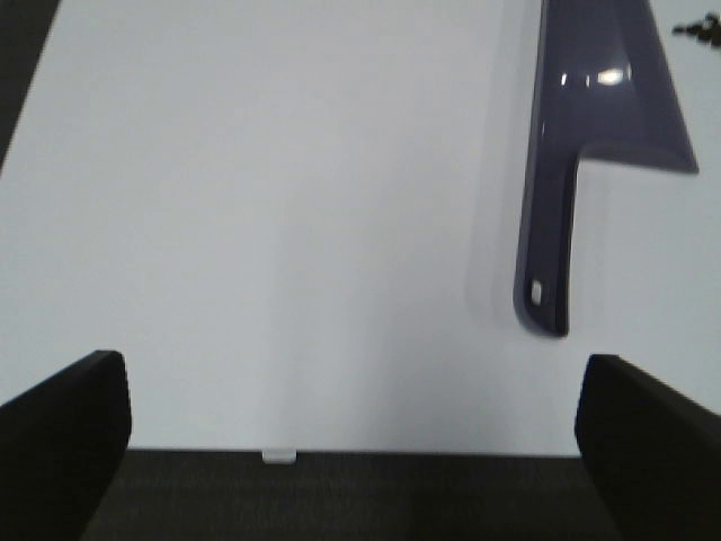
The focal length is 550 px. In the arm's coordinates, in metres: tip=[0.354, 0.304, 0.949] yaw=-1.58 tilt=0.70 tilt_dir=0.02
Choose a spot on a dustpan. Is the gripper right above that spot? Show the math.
Dustpan: at (603, 91)
Going straight down, the gripper lands at: (359, 424)
Error right in the picture ≈ 0.176 m
Error up in the picture ≈ 0.232 m
Picture right, in the arm's axes = (cos(yaw), sin(yaw)) = (cos(-1.58), sin(-1.58)) = (-0.009, -1.000)
Picture up, in the arm's axes = (-sin(yaw), cos(yaw)) = (1.000, -0.009)
Move = error right · picture right + error up · picture up = 0.176 · (-0.009, -1.000) + 0.232 · (1.000, -0.009) = (0.230, -0.178) m
New position = tip + move = (0.354, 0.304) + (0.230, -0.178) = (0.584, 0.126) m
Distance to move = √(0.230² + (-0.178)²) = 0.291 m
Lined up (within 0.02 m)? 0.291 ≥ 0.02, so no
